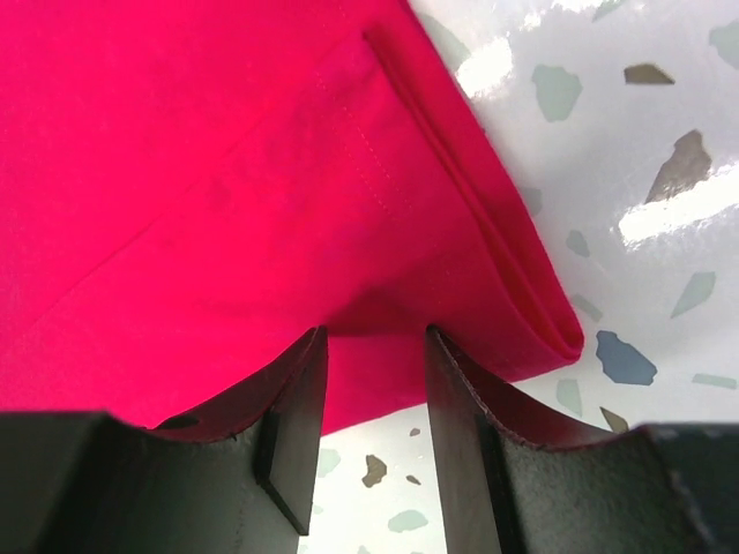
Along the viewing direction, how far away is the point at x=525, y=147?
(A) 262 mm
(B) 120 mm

B

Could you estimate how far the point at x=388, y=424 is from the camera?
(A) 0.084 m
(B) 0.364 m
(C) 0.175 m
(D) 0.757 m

C

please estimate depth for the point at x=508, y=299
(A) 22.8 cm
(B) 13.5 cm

B

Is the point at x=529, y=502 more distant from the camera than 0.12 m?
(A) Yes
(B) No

B

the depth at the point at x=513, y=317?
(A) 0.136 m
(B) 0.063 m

A

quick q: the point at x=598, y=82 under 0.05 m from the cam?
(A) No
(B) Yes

A

